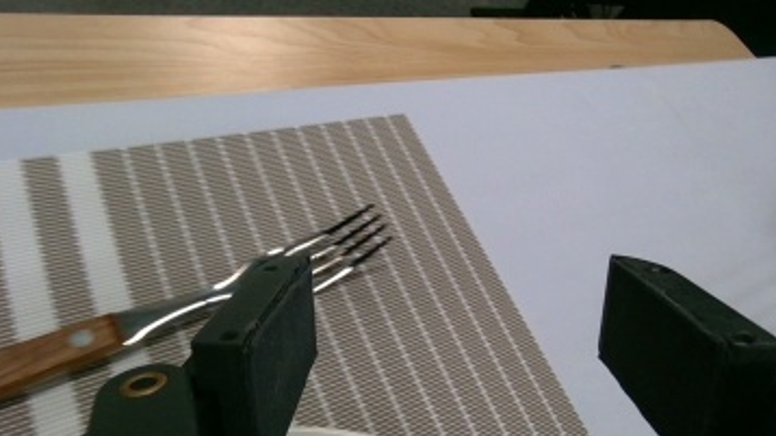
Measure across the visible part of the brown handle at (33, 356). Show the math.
True size ~ 1.3 cm
Endpoints: (28, 340), (42, 381)
Size in pixels = sqrt((42 - 28)**2 + (381 - 340)**2) = 43 px
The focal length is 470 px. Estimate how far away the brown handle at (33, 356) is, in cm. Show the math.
Depth = focal length * true size / size in pixels = 470 * 1.3 / 43 = 14.2 cm
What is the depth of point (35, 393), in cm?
14.8
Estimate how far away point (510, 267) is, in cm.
23.8
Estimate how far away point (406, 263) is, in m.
0.218
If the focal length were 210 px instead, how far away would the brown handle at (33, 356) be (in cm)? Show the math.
Depth = focal length * true size / size in pixels = 210 * 1.3 / 43 = 6.3 cm
